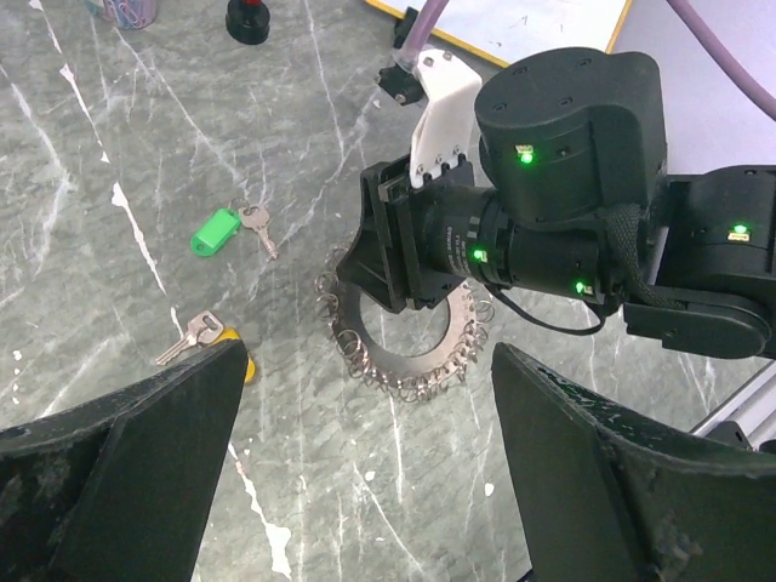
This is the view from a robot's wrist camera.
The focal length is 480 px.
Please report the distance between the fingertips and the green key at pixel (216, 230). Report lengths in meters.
Approx. 0.286m.
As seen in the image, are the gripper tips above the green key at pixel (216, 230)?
No.
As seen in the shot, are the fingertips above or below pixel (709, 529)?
Above.
